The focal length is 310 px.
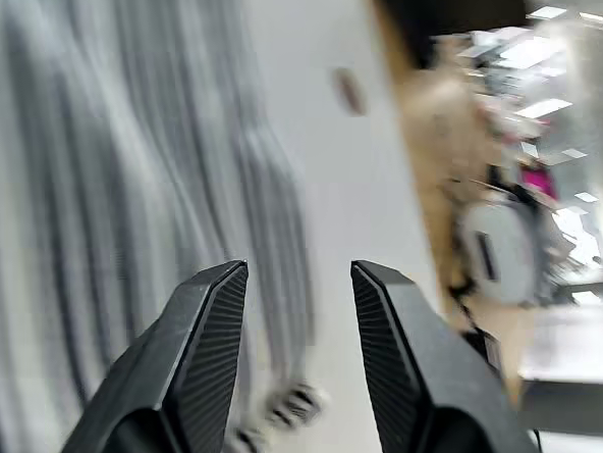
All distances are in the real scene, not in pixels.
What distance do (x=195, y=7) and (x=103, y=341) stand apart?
171mm

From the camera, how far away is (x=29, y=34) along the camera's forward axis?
11.0cm

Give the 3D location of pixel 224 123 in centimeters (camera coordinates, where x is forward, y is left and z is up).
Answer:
(16.8, 4.0, 5.3)

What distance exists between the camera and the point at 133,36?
0.14m

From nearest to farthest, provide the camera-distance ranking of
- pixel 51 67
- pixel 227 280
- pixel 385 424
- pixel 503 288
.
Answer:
pixel 385 424, pixel 227 280, pixel 51 67, pixel 503 288

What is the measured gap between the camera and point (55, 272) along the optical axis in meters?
0.10

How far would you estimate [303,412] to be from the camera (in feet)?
0.51

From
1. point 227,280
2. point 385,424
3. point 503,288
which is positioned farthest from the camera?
point 503,288

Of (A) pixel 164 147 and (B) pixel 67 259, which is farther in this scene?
(A) pixel 164 147

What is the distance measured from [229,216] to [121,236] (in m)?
0.05

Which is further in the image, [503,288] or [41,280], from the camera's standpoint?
[503,288]

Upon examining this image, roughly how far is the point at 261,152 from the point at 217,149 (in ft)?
0.10

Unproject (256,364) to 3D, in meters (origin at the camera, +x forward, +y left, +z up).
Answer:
(0.144, 0.022, -0.066)

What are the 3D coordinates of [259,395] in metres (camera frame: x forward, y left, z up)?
(0.140, 0.020, -0.079)

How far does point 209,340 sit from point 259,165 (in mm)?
126

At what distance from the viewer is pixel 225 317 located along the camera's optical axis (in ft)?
0.26

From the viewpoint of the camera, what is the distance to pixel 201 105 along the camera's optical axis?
0.525 feet

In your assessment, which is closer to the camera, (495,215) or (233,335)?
(233,335)

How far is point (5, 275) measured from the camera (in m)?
0.09

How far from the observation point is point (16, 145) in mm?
99

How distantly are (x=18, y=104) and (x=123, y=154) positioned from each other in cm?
3.2

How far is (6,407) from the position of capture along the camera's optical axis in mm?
80
